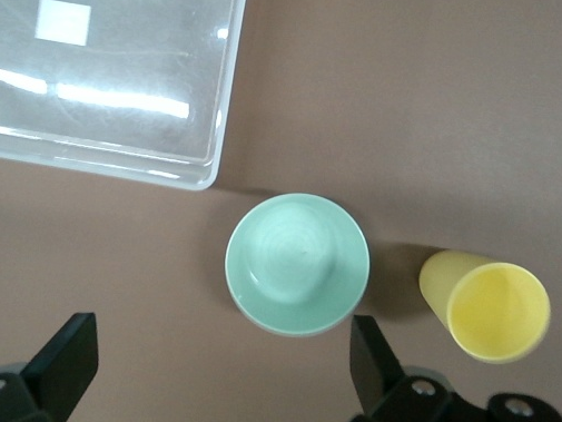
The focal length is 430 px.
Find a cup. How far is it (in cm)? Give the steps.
Location: (490, 303)
Opposite edges: (470, 354), (493, 260)
Size in pixels = √((493 − 470)² + (354 − 260)²) = 97 px
Actual size ≈ 7.7 cm
Depth = focal length × actual size ÷ size in pixels = 430 × 7.7 ÷ 97 = 34.1 cm
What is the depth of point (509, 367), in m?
0.41
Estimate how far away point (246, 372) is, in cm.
40.8
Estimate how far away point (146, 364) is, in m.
0.41
